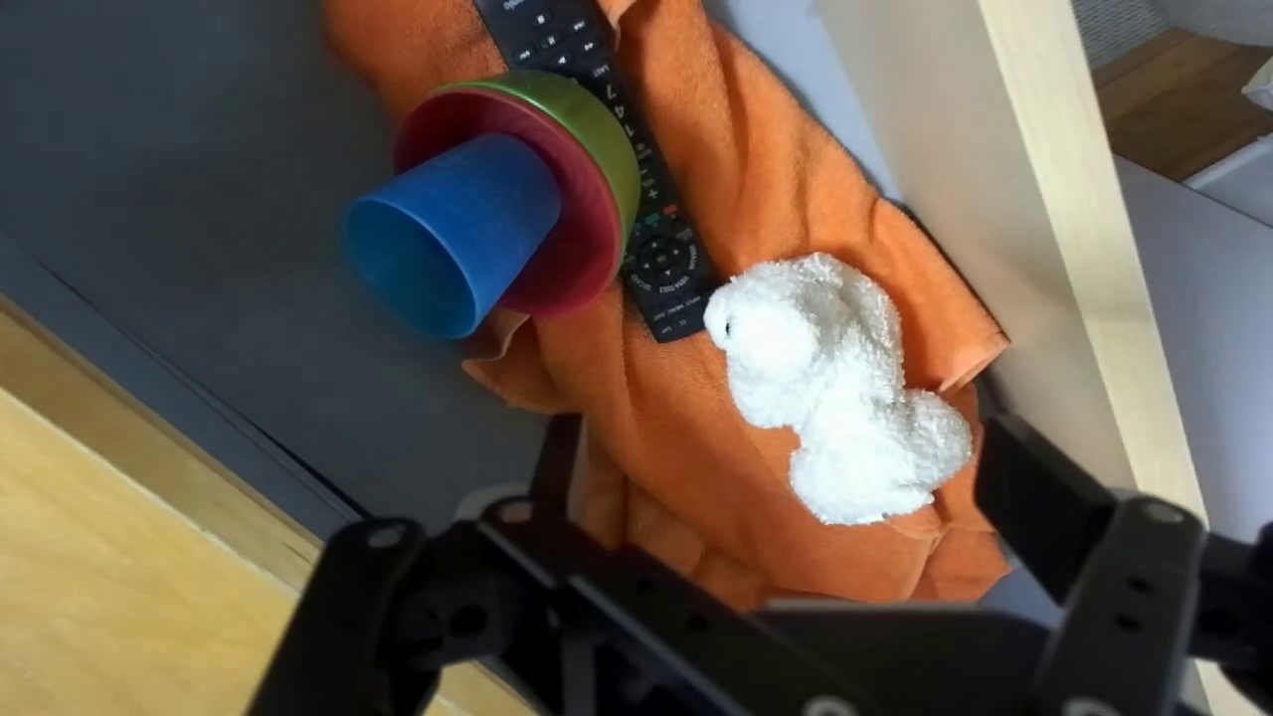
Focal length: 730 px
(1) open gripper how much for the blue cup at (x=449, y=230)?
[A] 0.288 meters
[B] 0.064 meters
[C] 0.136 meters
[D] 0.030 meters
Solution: B
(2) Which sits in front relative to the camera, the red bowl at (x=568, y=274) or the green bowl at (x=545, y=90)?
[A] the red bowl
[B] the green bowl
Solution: B
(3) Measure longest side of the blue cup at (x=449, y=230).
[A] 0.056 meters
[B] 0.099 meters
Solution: B
